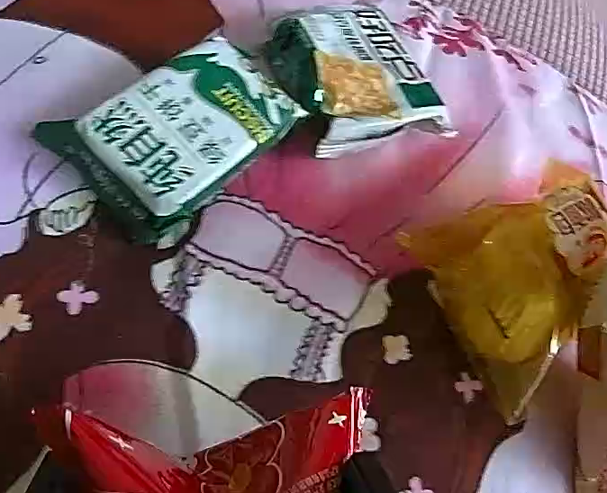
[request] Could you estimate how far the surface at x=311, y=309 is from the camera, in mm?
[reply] 172mm
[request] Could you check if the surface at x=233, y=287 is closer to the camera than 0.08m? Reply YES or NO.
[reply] NO
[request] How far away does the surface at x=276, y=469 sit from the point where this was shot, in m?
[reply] 0.098m
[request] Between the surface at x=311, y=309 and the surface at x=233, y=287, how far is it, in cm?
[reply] 2.5cm
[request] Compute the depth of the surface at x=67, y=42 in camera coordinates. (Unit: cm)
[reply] 18.9cm
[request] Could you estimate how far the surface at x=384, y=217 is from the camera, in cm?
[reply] 20.2cm
